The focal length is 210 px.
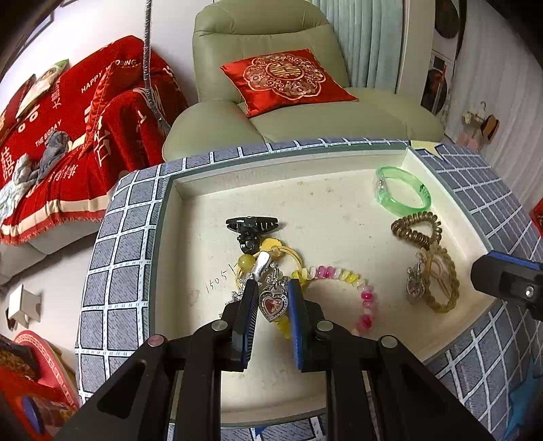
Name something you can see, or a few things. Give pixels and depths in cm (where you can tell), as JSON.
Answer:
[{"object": "black hair clip", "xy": [251, 231], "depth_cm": 16.3}, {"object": "silver heart pendant", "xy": [270, 304], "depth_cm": 12.6}, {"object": "red-covered sofa", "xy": [68, 135]}, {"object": "cream tray", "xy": [333, 203], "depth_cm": 19.7}, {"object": "red cushion", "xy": [287, 79], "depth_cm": 59.2}, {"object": "green armchair", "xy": [288, 101], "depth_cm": 58.5}]

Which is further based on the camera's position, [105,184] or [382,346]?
[105,184]

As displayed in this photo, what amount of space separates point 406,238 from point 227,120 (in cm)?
51.8

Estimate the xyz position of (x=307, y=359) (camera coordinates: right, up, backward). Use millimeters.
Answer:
(12, -46, -66)

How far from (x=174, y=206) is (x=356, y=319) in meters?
0.184

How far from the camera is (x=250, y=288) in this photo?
0.358ft

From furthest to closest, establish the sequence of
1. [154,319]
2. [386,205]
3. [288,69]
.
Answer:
[288,69], [386,205], [154,319]

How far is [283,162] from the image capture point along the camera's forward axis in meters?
0.207

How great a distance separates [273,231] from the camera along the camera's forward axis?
0.179m

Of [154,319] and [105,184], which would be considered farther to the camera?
[105,184]

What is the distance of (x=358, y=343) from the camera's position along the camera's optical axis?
0.069 m

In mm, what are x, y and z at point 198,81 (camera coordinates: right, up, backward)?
(-350, 700, -740)

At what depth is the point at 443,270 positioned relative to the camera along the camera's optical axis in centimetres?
14.3

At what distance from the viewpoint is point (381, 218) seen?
0.183 m

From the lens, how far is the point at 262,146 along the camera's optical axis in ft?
0.885

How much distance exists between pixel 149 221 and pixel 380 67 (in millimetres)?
1161

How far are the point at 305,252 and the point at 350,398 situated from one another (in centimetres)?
12.6

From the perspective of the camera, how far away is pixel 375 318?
129mm
